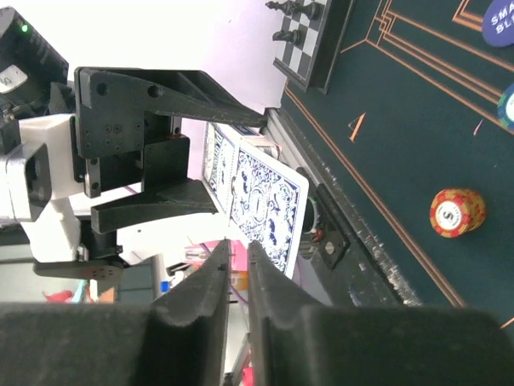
### What's the lateral misalignment of the playing card at column 269, row 190 relative to the jaws, in centimeters?
1.6 cm right

### How far forward must the end effector still travel before its fingertips draw level with the playing card at column 269, row 190, in centimeters?
4.1 cm

